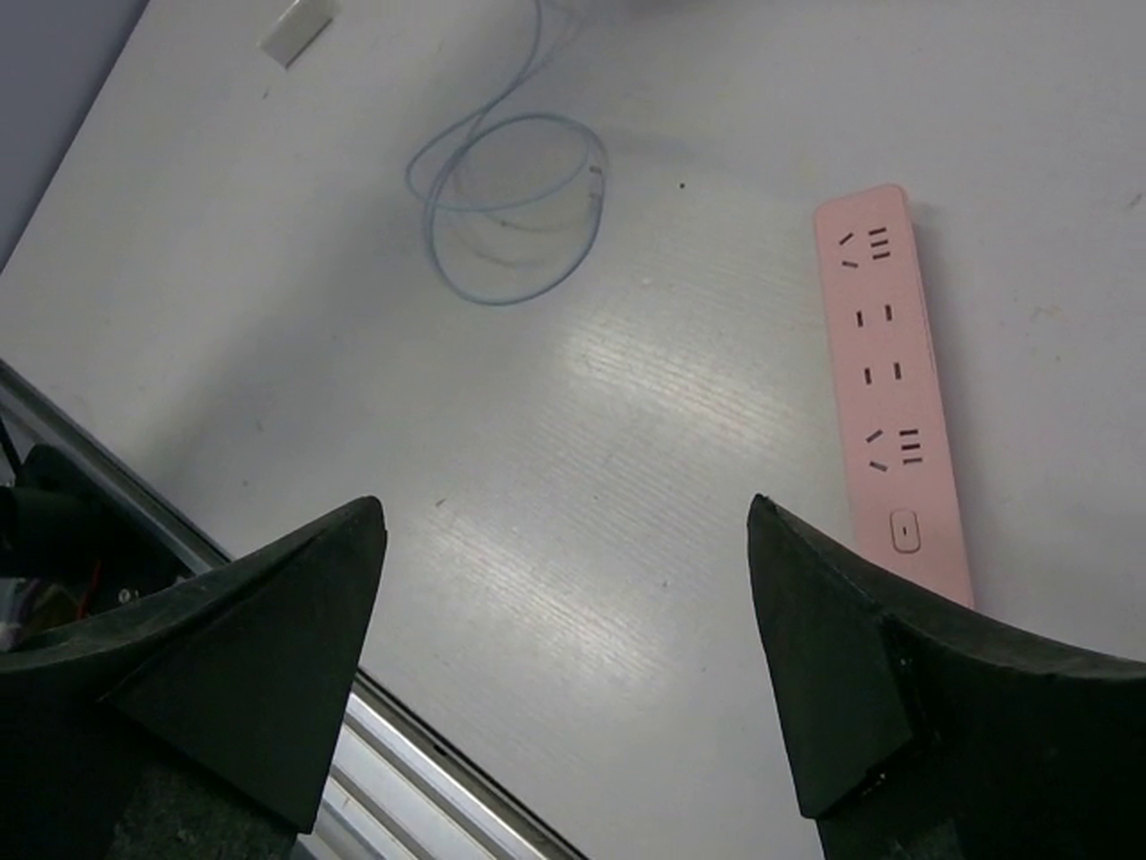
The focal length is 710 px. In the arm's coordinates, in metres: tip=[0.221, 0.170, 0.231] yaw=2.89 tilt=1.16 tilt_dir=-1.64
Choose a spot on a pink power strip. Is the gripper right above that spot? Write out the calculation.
Pink power strip: at (897, 455)
Spot straight below the gripper: (756, 565)
Gap right in the image ≈ 0.069 m
Gap up in the image ≈ 0.045 m
Image right, in the arm's axes = (cos(yaw), sin(yaw)) = (cos(2.89), sin(2.89)) = (-0.969, 0.249)
Image up, in the arm's axes = (-sin(yaw), cos(yaw)) = (-0.249, -0.969)
Move = gap right × image right + gap up × image up = 0.069 × (-0.969, 0.249) + 0.045 × (-0.249, -0.969) = (-0.078, -0.026) m
Target = tip + move = (0.221, 0.170) + (-0.078, -0.026) = (0.143, 0.144) m
Distance to move = √((-0.078)² + (-0.026)²) = 0.082 m
Lined up (within 0.02 m)? 0.082 ≥ 0.02, so no
